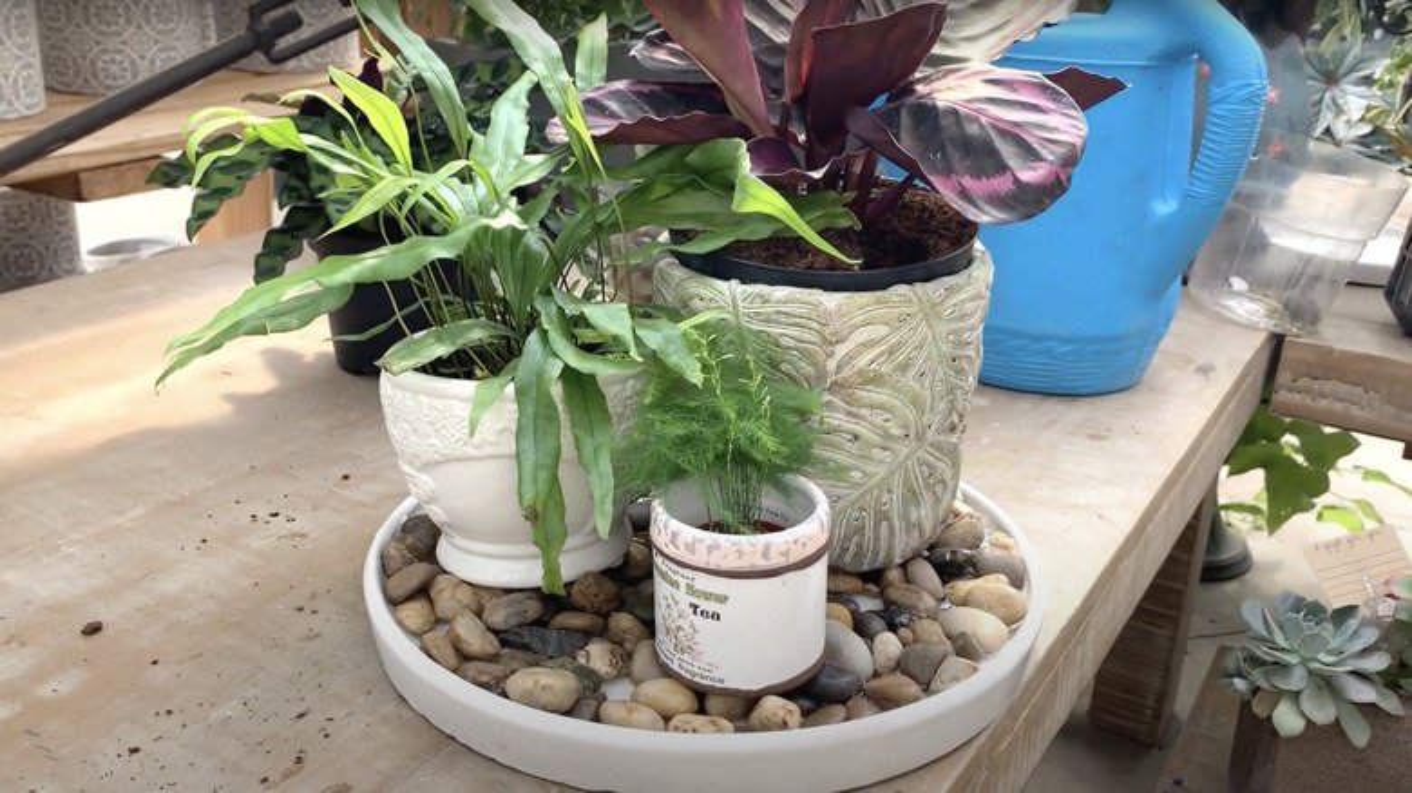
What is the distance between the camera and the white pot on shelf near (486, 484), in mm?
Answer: 952
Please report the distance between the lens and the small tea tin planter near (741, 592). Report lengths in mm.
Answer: 873
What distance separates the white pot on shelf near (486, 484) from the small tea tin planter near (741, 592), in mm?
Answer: 159
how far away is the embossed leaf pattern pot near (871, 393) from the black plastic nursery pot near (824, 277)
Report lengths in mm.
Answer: 68
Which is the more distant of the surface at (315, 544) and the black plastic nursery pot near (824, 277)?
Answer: surface at (315, 544)
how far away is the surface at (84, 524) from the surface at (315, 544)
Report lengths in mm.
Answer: 147
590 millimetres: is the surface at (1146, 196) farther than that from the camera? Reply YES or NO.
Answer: YES
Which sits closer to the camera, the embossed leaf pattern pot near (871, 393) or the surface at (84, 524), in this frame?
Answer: embossed leaf pattern pot near (871, 393)
